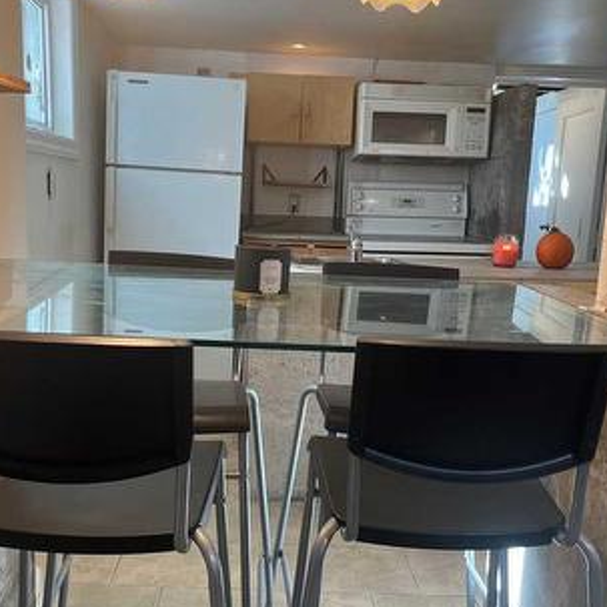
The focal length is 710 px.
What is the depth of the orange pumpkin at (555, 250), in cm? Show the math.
Edges: (554, 225), (554, 270)
Physical size: about 20.0 cm
Apparent size = 270 - 225 = 45 px
Distance from the camera = focal length * physical size / apparent size = 710 * 20.0 / 45 = 315.6 cm
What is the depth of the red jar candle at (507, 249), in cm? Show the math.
Edges: (506, 234), (506, 268)
Physical size: about 15.5 cm
Apparent size = 268 - 234 = 34 px
Distance from the camera = focal length * physical size / apparent size = 710 * 15.5 / 34 = 323.7 cm
